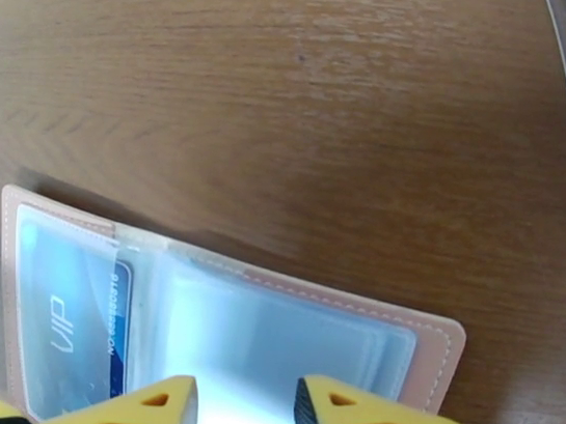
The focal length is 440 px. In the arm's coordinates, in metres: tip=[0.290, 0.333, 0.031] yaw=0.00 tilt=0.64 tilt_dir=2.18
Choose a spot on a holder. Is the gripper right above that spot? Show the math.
Holder: pixel (292, 328)
Where the gripper would land: (298, 353)
Gap right in the image ≈ -0.002 m
Gap up in the image ≈ 0.007 m
Image right, in the arm's axes = (cos(yaw), sin(yaw)) = (cos(0.00), sin(0.00)) = (1.000, 0.000)
Image up, in the arm's axes = (-sin(yaw), cos(yaw)) = (0.000, 1.000)
Move = gap right * image right + gap up * image up = -0.002 * (1.000, 0.000) + 0.007 * (0.000, 1.000) = (-0.002, 0.007) m
New position = tip + move = (0.290, 0.333) + (-0.002, 0.007) = (0.288, 0.340) m
Length of the move = sqrt((-0.002)^2 + 0.007^2) = 0.007 m
Lined up (within 0.02 m)? 0.007 < 0.02, so yes
